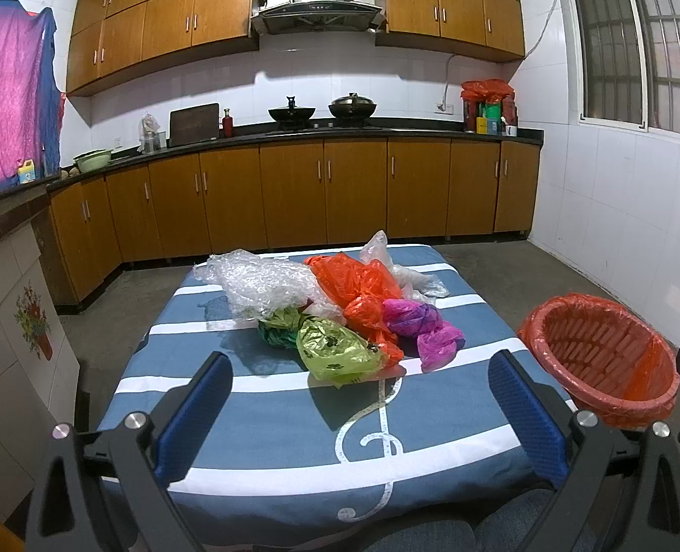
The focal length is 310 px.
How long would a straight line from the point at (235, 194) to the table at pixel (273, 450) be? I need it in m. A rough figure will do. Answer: Roughly 1.7 m in a straight line.
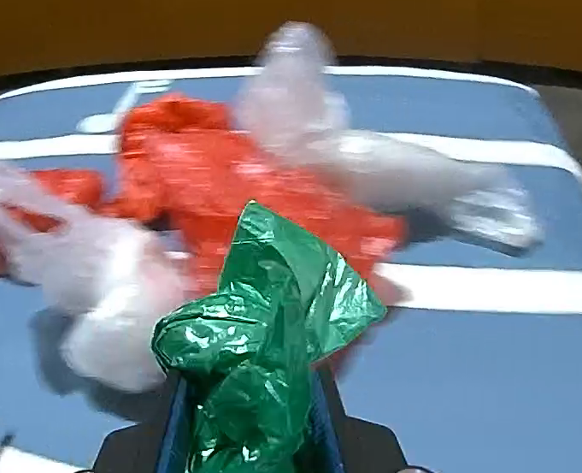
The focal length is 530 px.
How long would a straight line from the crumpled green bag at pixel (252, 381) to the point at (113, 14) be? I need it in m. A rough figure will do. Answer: Roughly 1.8 m in a straight line.
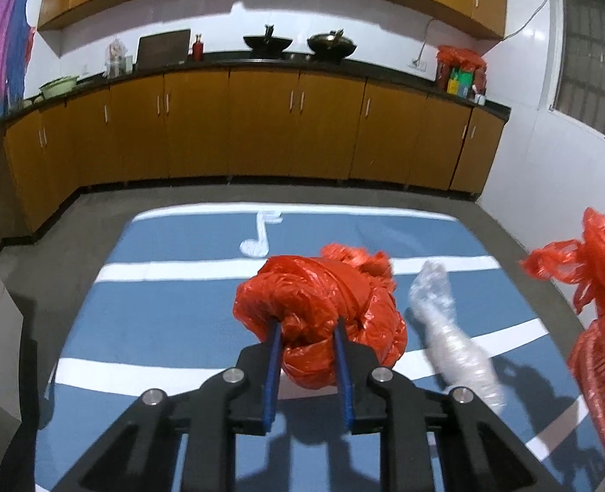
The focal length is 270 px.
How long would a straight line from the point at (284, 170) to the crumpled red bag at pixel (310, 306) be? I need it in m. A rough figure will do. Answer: Roughly 1.5 m in a straight line.
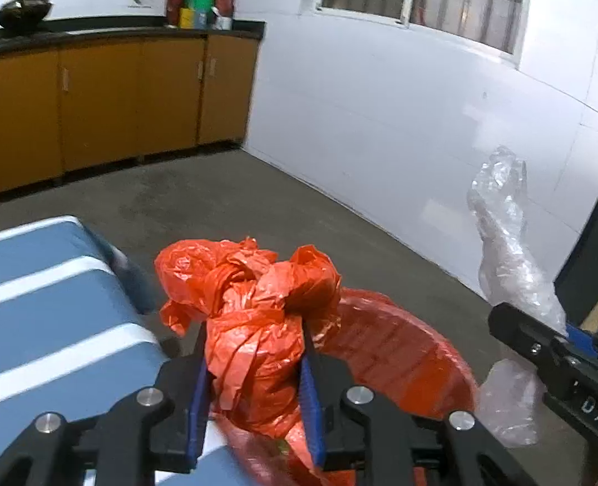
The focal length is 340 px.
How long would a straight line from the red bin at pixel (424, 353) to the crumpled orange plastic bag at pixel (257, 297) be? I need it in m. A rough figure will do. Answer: Roughly 0.4 m in a straight line.
